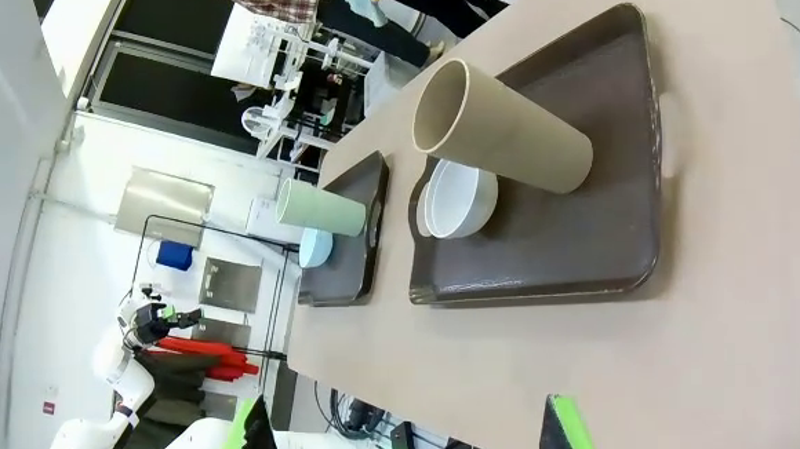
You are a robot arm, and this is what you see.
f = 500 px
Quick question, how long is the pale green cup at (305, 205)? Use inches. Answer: approx. 6.6 inches
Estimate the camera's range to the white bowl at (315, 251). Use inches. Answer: approx. 40.9 inches
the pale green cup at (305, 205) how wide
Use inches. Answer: approx. 2.8 inches
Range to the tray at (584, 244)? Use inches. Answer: approx. 17.5 inches
